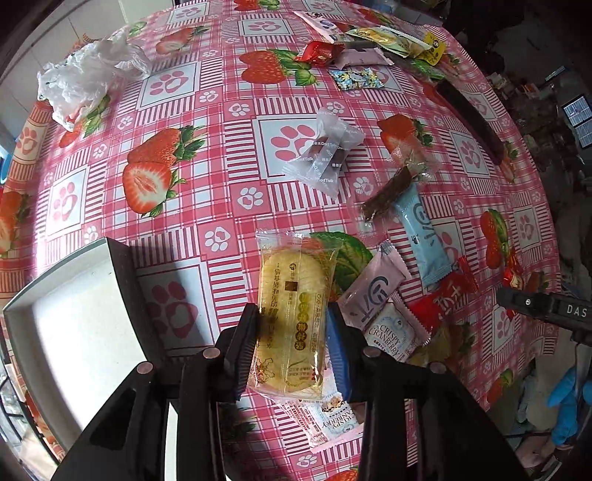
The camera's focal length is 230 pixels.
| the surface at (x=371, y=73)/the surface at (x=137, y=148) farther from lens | The surface at (x=371, y=73). |
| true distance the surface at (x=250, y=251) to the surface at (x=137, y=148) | 5.9 inches. |
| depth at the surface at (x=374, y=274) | 6.8 inches. |
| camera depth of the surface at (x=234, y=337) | 3.5 inches. |
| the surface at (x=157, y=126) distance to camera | 6.6 inches. |
